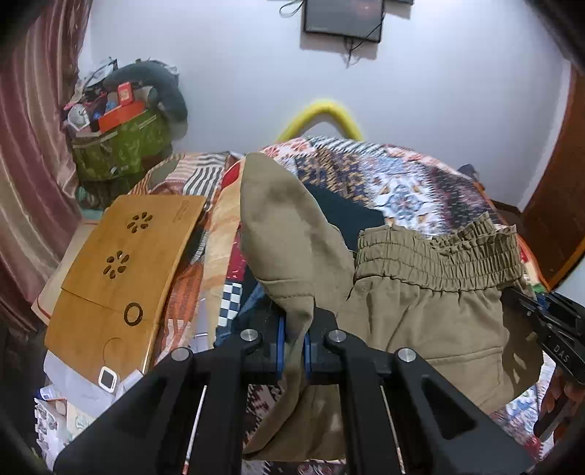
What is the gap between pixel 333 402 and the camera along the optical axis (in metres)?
0.112

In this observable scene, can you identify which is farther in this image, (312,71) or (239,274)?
(312,71)

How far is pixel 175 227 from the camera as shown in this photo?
0.484 meters

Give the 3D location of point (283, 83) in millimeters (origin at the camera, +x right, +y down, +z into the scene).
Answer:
(-57, -859, 1056)

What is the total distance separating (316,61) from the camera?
3.114ft

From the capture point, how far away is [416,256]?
6.64 inches

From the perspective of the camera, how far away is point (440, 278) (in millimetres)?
164

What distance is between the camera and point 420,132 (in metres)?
1.194

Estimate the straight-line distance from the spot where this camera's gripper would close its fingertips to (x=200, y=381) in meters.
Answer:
0.079

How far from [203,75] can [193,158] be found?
70.7 centimetres

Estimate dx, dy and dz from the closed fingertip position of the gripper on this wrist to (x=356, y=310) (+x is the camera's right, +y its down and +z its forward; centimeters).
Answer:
(4.4, 1.7, 1.7)

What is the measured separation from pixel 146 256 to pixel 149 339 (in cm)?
19.3

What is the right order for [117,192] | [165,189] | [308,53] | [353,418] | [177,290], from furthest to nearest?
1. [117,192]
2. [308,53]
3. [165,189]
4. [177,290]
5. [353,418]

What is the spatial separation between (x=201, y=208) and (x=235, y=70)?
987mm

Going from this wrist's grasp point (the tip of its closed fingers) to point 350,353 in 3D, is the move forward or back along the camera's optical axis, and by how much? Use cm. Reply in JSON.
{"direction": "back", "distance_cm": 6.5}

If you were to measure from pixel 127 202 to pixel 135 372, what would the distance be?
49.5cm

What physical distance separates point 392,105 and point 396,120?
10.3 cm

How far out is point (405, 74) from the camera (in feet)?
3.054

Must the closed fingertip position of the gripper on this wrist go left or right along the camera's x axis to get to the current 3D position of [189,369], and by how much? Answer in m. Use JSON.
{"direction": "left", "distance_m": 0.033}

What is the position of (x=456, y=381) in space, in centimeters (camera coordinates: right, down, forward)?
(12.8, 11.5, 11.3)

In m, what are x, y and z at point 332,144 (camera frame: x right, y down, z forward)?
(0.110, -0.256, 0.588)

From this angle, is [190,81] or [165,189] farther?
[190,81]

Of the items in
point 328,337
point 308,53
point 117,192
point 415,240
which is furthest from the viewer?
point 117,192

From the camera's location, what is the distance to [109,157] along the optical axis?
88.0 centimetres

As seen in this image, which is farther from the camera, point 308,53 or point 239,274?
point 308,53

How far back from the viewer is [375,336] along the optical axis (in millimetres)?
134

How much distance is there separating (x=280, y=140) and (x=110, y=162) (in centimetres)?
105.2
